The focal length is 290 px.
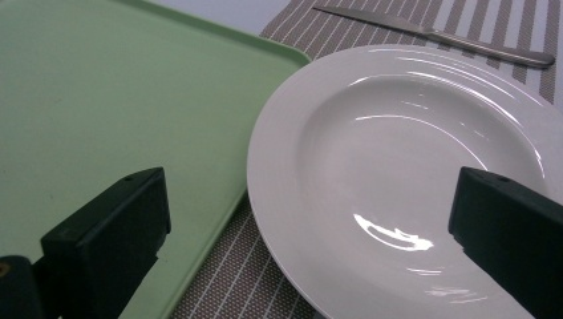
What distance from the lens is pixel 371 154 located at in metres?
0.210

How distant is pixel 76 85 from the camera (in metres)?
0.261

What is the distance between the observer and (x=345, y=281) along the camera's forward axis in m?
0.154

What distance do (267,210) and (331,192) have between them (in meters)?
0.050

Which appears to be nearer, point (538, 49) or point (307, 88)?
point (307, 88)

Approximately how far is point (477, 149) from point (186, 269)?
219mm

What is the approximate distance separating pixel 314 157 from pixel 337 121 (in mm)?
37

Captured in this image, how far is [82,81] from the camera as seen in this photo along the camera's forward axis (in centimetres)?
26.3

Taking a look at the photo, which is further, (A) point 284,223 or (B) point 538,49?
(B) point 538,49

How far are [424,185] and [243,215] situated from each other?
0.413ft

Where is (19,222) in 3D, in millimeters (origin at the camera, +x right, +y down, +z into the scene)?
(-179, 43, 196)

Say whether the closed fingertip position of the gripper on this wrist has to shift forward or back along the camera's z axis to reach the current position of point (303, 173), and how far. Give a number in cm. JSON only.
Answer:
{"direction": "forward", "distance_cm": 8.0}

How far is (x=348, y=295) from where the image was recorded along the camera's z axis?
0.149 meters

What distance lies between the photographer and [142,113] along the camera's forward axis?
0.244 meters

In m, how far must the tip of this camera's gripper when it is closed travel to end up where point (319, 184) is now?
0.086

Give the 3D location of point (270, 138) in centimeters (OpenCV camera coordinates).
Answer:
(-0.7, -1.3, 19.1)

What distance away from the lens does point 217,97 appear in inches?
9.88

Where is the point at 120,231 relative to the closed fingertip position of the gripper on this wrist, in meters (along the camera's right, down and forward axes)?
(-0.046, 0.010, -0.046)

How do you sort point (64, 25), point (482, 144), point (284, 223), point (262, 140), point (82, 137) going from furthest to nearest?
point (64, 25)
point (82, 137)
point (482, 144)
point (262, 140)
point (284, 223)

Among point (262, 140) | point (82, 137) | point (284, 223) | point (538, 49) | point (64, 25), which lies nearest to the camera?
point (284, 223)

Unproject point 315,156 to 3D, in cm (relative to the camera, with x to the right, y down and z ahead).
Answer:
(2.4, -0.2, 20.4)

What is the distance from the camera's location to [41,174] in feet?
0.704

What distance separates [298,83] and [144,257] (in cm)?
16.7

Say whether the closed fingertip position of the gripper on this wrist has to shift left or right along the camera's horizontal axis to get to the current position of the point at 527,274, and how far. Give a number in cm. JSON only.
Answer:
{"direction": "right", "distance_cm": 5.1}

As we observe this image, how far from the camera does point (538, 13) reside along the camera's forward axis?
301 mm

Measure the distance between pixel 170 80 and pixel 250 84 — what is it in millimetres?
74

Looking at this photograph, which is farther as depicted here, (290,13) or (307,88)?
(290,13)
